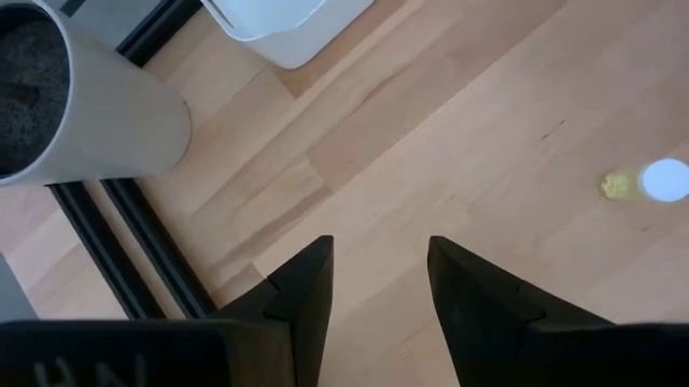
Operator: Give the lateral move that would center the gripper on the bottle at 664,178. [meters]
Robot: That's 0.186 meters right.
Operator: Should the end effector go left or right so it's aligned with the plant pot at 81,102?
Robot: Hmm, left.
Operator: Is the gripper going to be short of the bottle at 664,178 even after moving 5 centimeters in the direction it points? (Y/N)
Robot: Y
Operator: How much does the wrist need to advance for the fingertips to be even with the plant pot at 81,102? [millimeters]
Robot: Roughly 136 millimeters ahead of the tips.
